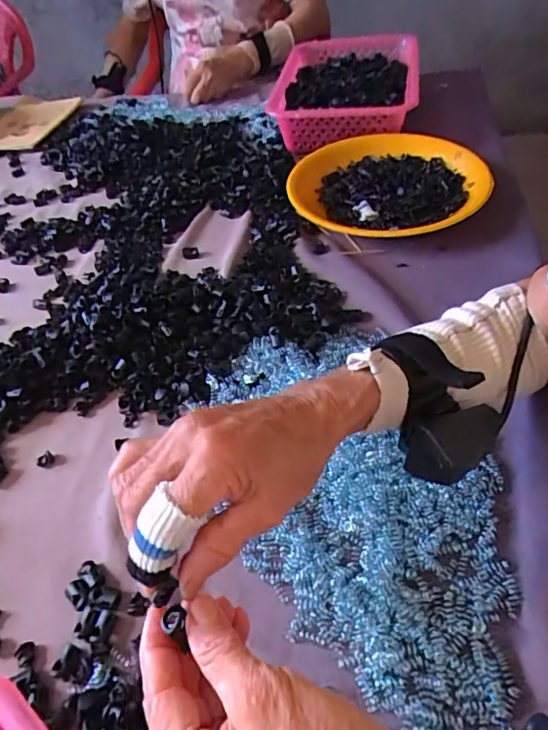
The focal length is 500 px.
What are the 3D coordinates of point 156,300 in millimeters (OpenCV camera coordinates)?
(-126, -70, 533)

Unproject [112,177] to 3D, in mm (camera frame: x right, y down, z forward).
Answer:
(-254, -295, 776)

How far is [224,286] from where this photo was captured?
0.55m

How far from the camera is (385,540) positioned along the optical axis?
14.19 inches

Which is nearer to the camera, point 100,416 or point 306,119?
point 100,416

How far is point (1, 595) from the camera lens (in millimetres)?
378

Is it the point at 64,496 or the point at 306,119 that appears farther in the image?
the point at 306,119

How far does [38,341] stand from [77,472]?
0.533ft

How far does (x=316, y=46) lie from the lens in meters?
0.90

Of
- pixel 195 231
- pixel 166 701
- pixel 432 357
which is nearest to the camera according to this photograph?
pixel 166 701

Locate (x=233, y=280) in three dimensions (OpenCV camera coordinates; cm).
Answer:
(-4.5, -9.4, 55.6)

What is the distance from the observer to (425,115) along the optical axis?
3.006ft

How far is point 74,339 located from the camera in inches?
20.09

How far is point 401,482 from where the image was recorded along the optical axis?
15.04 inches

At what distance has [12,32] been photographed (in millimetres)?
1333

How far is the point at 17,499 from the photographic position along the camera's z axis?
0.43 m

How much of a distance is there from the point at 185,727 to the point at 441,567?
0.685 feet

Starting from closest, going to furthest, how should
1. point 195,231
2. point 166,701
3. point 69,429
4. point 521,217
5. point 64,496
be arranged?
point 166,701, point 64,496, point 69,429, point 521,217, point 195,231

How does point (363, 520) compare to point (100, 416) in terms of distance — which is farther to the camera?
point (100, 416)

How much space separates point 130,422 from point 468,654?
0.32m

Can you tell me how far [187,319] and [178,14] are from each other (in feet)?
2.97

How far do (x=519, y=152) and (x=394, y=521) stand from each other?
179.0 cm

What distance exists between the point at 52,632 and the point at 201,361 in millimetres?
242
